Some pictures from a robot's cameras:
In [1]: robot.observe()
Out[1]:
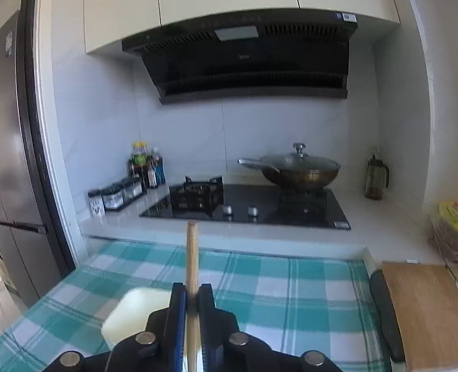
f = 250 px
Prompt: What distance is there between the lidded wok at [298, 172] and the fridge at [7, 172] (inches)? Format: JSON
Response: {"answer_in": 50.9}

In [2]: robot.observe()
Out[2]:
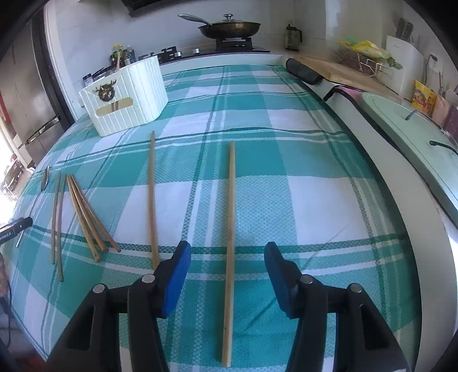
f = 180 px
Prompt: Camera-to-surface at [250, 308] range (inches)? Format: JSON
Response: {"answer_in": 4.3}

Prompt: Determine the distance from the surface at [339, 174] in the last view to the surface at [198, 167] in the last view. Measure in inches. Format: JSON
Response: {"answer_in": 6.6}

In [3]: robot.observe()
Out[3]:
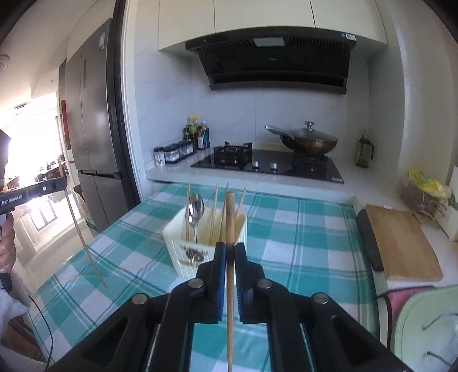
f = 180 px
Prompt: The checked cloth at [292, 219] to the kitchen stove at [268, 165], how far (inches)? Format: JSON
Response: {"answer_in": 15.3}

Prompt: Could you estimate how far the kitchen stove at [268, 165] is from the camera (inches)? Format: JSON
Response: {"answer_in": 35.9}

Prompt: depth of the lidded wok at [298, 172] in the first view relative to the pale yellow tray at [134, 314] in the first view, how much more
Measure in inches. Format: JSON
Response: {"answer_in": 17.4}

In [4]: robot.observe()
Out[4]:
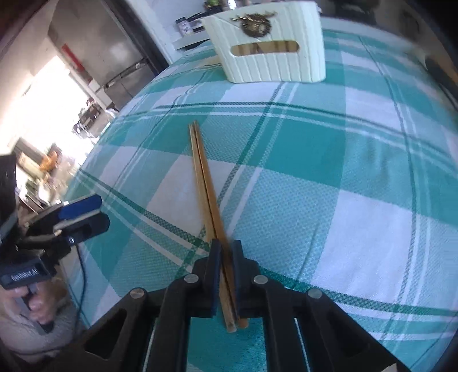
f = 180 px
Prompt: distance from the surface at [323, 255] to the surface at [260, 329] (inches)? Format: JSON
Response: {"answer_in": 2.6}

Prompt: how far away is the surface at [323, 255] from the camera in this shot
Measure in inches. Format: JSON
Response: {"answer_in": 4.0}

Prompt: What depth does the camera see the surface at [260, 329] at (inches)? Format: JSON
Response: {"answer_in": 3.6}

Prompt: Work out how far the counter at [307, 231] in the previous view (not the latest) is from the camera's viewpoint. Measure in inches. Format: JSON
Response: {"answer_in": 20.6}

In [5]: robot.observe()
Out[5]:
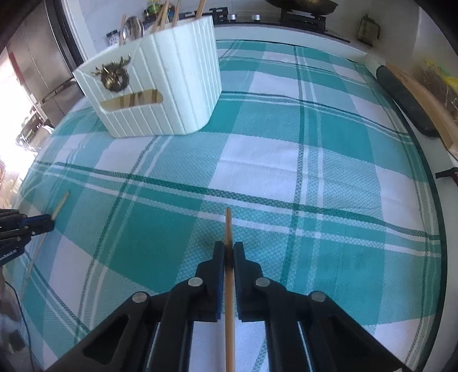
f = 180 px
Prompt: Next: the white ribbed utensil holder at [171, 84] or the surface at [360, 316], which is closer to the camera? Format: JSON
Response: {"answer": "surface at [360, 316]"}

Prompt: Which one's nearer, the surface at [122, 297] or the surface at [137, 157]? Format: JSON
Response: {"answer": "surface at [122, 297]"}

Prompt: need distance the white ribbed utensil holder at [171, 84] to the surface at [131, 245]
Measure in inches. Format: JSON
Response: {"answer_in": 6.1}

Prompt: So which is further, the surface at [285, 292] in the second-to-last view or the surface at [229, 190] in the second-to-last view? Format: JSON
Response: {"answer": "surface at [229, 190] in the second-to-last view"}

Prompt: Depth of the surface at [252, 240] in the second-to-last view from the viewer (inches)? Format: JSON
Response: {"answer_in": 4.9}

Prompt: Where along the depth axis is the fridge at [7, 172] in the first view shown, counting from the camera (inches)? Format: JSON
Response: {"answer_in": 32.8}

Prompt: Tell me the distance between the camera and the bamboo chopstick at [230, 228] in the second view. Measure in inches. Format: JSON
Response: {"answer_in": 6.0}

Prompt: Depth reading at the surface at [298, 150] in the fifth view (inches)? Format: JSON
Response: {"answer_in": 7.0}

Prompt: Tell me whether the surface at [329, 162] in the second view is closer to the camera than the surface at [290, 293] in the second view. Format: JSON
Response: {"answer": false}

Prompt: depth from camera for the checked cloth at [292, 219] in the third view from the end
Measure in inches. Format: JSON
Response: {"answer_in": 23.2}

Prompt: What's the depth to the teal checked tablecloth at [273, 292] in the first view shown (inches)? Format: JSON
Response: {"answer_in": 21.7}

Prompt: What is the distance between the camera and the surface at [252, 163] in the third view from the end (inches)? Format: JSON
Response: {"answer_in": 34.5}

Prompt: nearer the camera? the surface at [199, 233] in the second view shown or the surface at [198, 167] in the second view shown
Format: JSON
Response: {"answer": "surface at [199, 233] in the second view shown"}

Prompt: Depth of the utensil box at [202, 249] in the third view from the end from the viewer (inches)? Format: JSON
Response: {"answer_in": 12.7}

